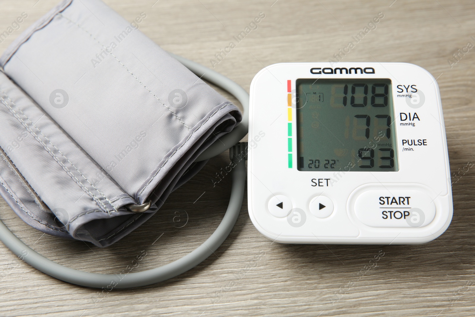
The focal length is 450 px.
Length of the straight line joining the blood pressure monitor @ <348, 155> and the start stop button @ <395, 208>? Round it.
4 cm or so.
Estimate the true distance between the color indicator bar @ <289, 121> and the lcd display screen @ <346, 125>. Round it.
~4 cm
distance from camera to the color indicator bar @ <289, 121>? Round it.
The color indicator bar @ <289, 121> sits about 29 cm away.
